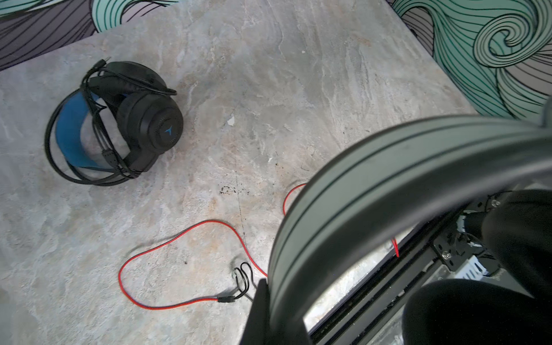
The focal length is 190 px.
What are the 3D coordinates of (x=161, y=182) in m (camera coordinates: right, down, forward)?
(-0.210, 0.008, 0.370)

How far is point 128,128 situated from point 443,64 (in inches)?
32.10

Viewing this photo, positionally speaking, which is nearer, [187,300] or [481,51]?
[187,300]

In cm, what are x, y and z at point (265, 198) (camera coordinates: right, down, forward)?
(-1.3, 3.9, 38.9)

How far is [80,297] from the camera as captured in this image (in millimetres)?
316

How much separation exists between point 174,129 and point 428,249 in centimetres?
55.5

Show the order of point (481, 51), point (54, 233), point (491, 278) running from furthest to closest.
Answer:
1. point (481, 51)
2. point (491, 278)
3. point (54, 233)

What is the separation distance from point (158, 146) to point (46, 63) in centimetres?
31.4

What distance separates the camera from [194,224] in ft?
1.186

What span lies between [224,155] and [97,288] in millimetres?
298

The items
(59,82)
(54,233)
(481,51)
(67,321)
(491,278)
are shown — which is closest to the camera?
(67,321)

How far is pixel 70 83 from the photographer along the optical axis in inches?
15.24

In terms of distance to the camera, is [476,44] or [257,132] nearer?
[257,132]

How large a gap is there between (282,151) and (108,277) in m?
0.375

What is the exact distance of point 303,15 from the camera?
1.643ft

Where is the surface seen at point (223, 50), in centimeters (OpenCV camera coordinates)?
(-11.2, -27.5, 44.8)

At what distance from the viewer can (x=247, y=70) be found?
0.445 metres

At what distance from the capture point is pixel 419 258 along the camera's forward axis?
1.317 feet

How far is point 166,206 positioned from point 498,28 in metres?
0.837

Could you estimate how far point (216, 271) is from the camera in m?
0.350

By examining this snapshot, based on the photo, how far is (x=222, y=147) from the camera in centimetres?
40.0

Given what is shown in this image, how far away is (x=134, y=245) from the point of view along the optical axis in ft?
1.121
